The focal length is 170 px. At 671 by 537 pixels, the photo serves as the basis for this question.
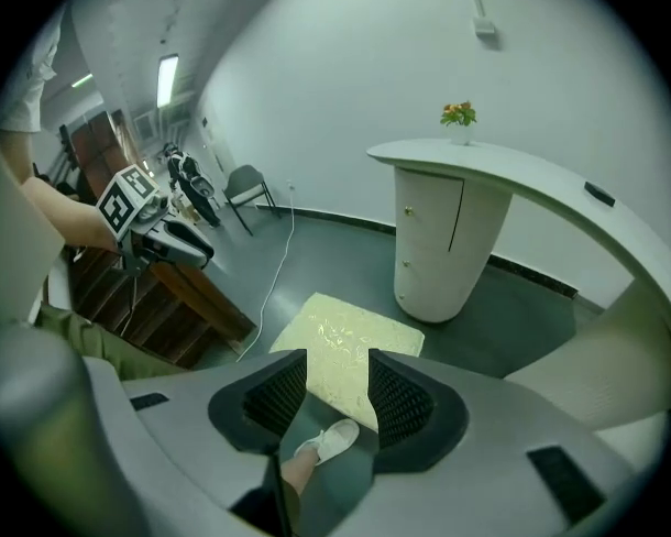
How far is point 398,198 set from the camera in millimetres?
518

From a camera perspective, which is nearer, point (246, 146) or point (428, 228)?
point (428, 228)

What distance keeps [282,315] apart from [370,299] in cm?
58.1

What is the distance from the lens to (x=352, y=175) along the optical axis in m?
1.249

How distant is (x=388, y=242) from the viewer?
4.347ft

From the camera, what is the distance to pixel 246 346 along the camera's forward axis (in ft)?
3.070

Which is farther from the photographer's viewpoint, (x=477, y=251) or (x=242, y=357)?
(x=242, y=357)

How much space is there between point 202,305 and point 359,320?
0.814 m

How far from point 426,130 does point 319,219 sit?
1.356 meters

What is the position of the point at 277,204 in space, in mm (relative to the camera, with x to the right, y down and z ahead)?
(-831, -927, 2241)

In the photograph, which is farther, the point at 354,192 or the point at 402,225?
the point at 354,192

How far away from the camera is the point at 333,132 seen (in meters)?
1.079

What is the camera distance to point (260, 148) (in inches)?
66.62

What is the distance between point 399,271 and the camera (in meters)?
0.717

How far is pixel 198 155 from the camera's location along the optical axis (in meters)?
2.700

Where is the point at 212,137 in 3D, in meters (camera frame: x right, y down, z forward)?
(-2.267, -2.429, 2.181)

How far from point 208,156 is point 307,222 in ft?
10.939

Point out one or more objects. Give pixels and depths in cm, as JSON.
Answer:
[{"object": "stool", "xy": [344, 341], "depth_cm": 41.8}]
